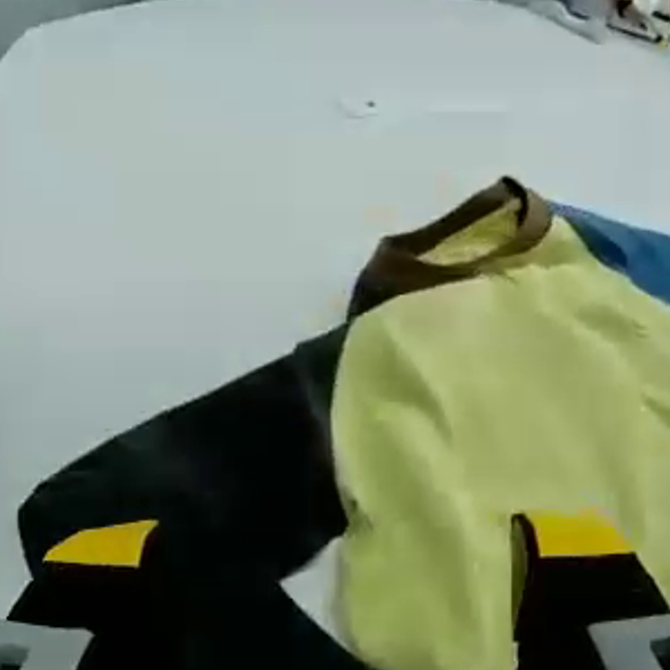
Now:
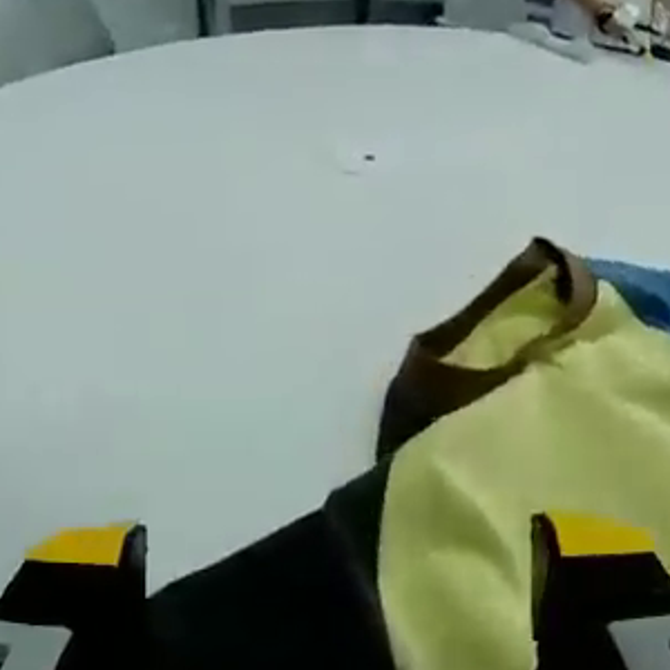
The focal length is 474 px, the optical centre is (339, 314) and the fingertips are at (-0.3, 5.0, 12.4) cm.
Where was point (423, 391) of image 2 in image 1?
[387, 276]
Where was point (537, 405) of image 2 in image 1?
[488, 308]
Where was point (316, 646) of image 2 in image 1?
[275, 465]
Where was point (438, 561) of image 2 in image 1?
[386, 410]
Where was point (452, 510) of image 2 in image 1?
[401, 371]
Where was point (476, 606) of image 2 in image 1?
[416, 453]
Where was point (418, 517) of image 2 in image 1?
[371, 370]
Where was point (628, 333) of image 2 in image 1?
[582, 267]
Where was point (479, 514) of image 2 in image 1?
[424, 381]
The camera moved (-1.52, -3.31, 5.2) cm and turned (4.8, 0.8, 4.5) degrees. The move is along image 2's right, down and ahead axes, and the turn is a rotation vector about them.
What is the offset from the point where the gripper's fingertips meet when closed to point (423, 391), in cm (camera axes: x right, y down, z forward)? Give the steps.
Match in image 1: (387, 276)
Lens distortion: small
Corrected for the turn = (387, 276) rotated by (-4.8, -0.8, -4.5) degrees = (379, 312)
Disparity in y = 312 − 391 = -79 px
Pixels from centre = 312 − 314 = -2 px
Depth = (focal length × move down − pixels from centre × move ahead) ÷ disparity = (474 × (-3.31) − (-2) × 5.2) ÷ (-79) = (-1568.94 − (-10.4)) ÷ (-79) = -1558.54 ÷ (-79) = 19.7 cm
Right of the camera = (x − centre x) × depth ÷ focal length = (423 − 339) × 19.7 ÷ 474 = 3.5 cm
Down from the camera = (y − centre y) × depth ÷ focal length = (391 − 314) × 19.7 ÷ 474 = 3.2 cm
From the fingertips = (right, down, depth) − fingertips = (3.5, 3.2, 19.7) − (-0.3, 5.0, 12.4) = (3.8, -1.8, 7.3) cm
Would closing now pinch that exact spot? no
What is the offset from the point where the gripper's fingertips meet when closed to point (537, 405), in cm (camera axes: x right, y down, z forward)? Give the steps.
Match in image 1: (488, 308)
Lens distortion: too large to triangulate
Depth by eye ≈ 20.9 cm
Right of the camera ≈ 9.4 cm
Down from the camera ≈ 4.3 cm
From the fingertips = (right, down, depth) − fingertips = (9.4, 4.3, 20.9) − (-0.3, 5.0, 12.4) = (9.7, -0.7, 8.5) cm
Would closing now pinch that exact spot? no
